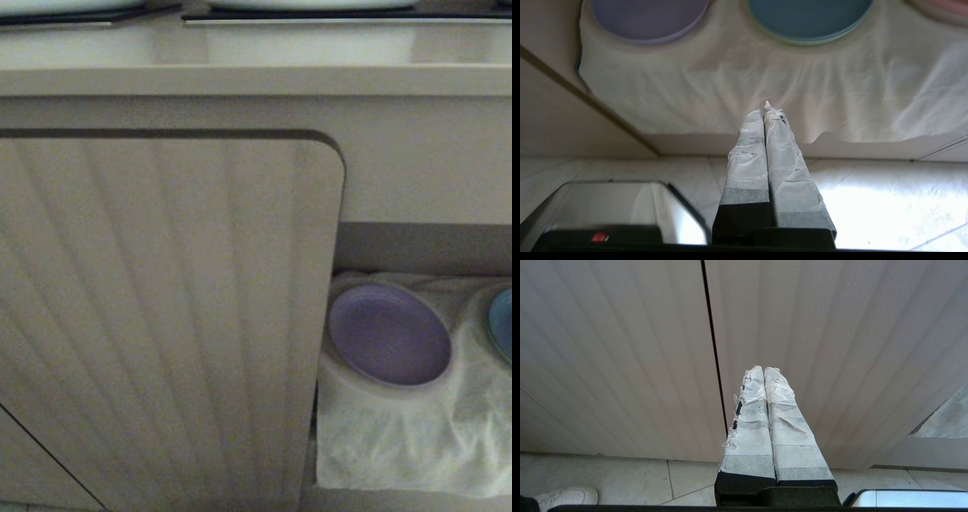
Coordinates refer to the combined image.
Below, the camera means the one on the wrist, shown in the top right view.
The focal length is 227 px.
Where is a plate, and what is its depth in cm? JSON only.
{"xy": [649, 19], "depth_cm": 38.9}
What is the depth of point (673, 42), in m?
0.36
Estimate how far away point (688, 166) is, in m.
0.78
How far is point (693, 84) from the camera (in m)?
0.37
